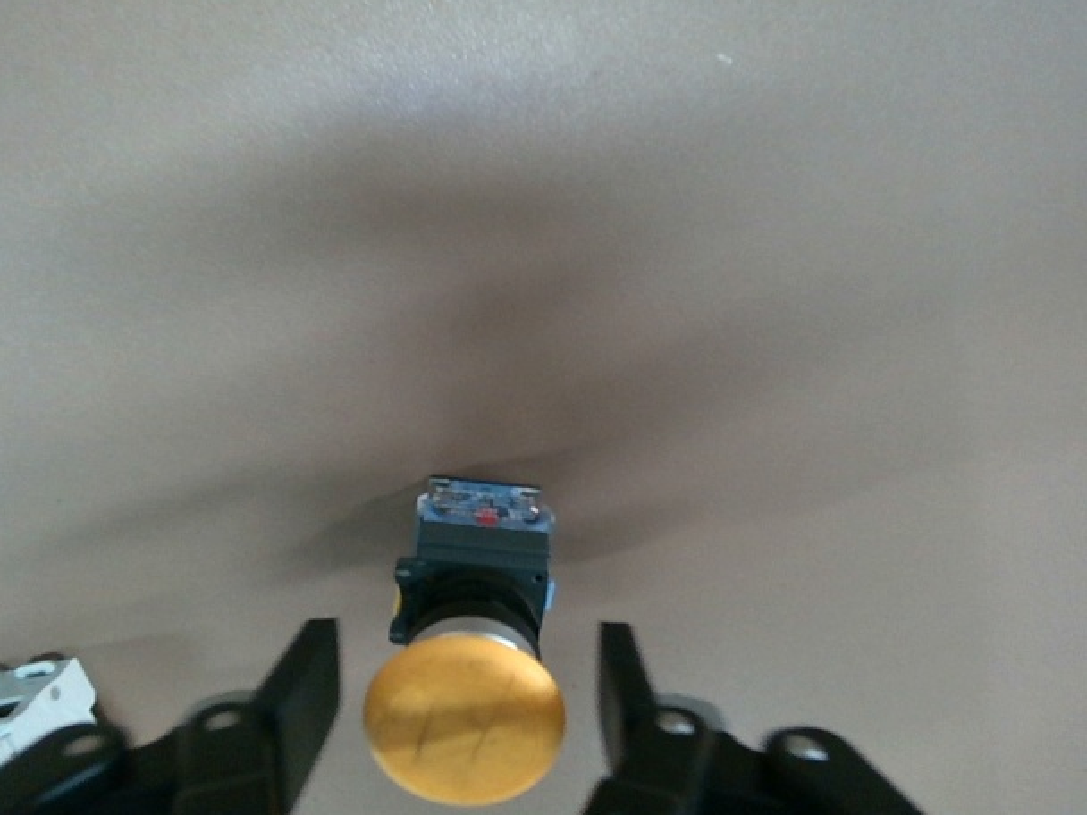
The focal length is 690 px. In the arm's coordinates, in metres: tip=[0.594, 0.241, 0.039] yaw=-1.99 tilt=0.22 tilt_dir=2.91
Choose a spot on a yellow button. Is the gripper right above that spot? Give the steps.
Yellow button: at (465, 717)
Spot straight below the gripper: (473, 658)
Error right in the image ≈ 0.000 m
Error up in the image ≈ 0.015 m, ignoring height (the point only appears below the landing spot because of the viewpoint)
Image right, in the arm's axes = (cos(yaw), sin(yaw)) = (cos(-1.99), sin(-1.99)) = (-0.407, -0.913)
Image up, in the arm's axes = (-sin(yaw), cos(yaw)) = (0.913, -0.407)
Move = error right × image right + error up × image up = 0.000 × (-0.407, -0.913) + 0.015 × (0.913, -0.407) = (0.014, -0.006) m
Goal = tip + move = (0.594, 0.241) + (0.014, -0.006) = (0.608, 0.235) m
Length of the move = √(0.014² + (-0.006)²) = 0.015 m
Lined up (within 0.02 m)? 0.015 < 0.02, so yes
